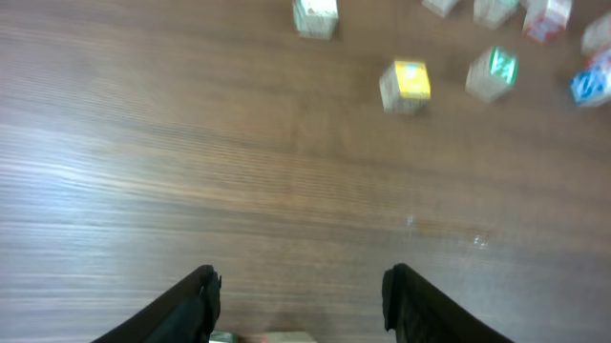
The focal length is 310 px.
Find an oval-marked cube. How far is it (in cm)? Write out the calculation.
Location: (310, 24)
Opposite edges: (294, 19), (337, 19)
Size in the image = 337 - 294 = 43 px
Actual size ≈ 3.8 cm
Distance = focal length * actual size / size in the image = 310 * 3.8 / 43 = 27.4 cm
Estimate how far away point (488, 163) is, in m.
0.293
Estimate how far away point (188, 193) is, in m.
0.224
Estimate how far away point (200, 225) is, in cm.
21.9
